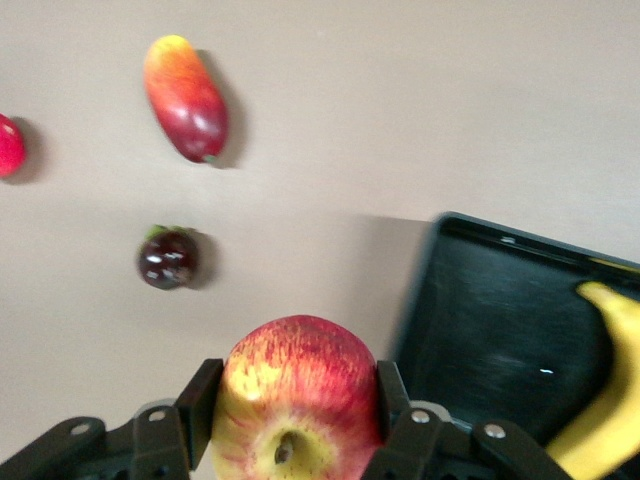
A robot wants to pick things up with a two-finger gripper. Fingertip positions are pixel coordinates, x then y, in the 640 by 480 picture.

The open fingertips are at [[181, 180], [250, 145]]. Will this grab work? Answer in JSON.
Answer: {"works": false, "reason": "slips"}

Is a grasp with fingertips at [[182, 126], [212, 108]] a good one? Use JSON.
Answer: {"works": false, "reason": "too_narrow"}

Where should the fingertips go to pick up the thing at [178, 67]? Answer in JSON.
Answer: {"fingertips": [[154, 121], [228, 80]]}

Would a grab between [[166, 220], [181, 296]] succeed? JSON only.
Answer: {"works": true}

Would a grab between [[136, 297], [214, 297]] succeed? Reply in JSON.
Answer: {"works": false, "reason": "slips"}

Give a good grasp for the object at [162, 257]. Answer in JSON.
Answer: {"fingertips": [[165, 219], [184, 296]]}

